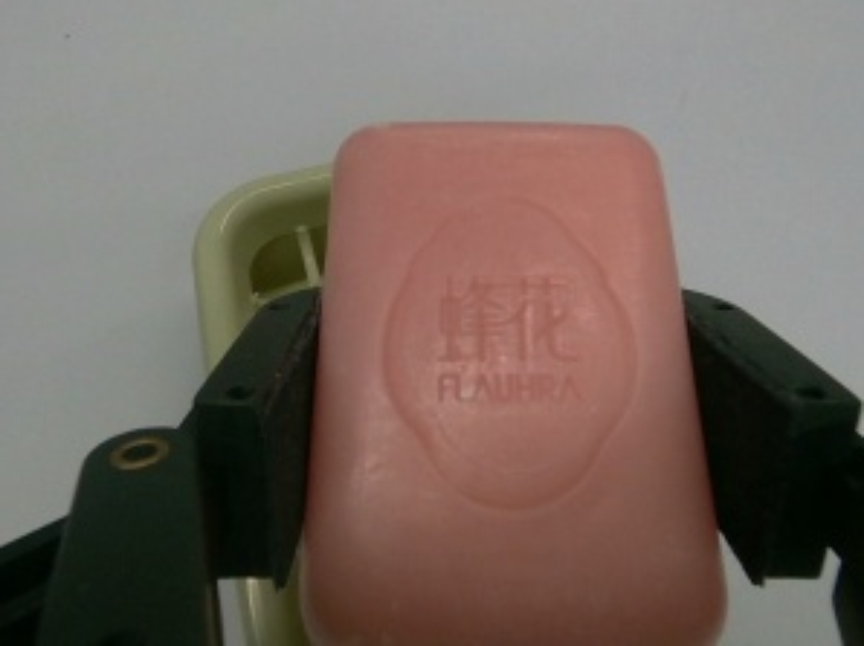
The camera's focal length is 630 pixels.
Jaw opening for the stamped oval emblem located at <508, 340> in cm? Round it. That'd be about 3 cm.
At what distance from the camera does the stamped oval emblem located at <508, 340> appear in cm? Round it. The stamped oval emblem located at <508, 340> sits about 8 cm away.
